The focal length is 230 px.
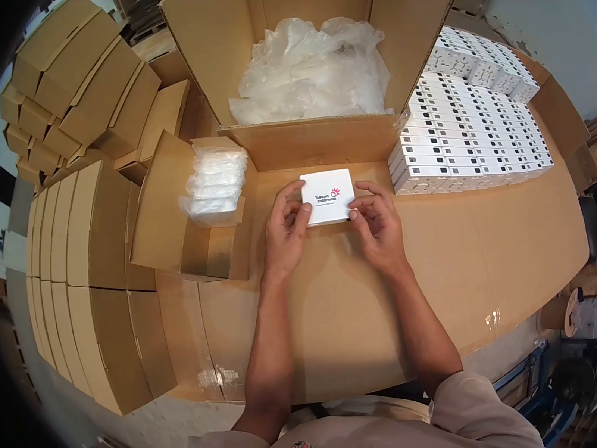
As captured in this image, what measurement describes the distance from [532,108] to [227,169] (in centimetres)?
106.6

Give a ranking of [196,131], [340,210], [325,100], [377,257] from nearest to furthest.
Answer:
[377,257] → [340,210] → [325,100] → [196,131]

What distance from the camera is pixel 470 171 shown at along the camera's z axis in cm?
33.9

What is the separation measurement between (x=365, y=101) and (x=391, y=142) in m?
0.115

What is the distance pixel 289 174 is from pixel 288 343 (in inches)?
12.40

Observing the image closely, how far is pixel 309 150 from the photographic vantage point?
0.388 meters

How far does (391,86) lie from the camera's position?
0.332 m

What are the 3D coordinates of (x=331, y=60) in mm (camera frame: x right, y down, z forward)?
(58, -335, 381)

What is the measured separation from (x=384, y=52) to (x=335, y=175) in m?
0.264

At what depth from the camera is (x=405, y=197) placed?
0.425 m

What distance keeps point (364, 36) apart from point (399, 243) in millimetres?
423

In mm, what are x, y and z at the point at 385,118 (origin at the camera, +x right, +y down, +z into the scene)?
(131, -162, 306)

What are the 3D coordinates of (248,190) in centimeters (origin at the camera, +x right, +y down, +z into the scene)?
(-9.9, -6.4, 44.0)

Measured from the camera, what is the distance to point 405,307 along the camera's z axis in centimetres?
32.2

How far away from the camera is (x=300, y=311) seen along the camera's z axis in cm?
38.5

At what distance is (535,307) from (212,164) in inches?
33.51

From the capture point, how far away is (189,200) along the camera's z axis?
334 millimetres

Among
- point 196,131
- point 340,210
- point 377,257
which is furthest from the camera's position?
point 196,131

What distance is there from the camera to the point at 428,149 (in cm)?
35.4

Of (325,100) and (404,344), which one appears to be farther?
(325,100)

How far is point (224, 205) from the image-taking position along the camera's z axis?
0.342m

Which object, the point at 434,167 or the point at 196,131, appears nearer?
the point at 434,167

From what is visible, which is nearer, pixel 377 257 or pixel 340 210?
pixel 377 257
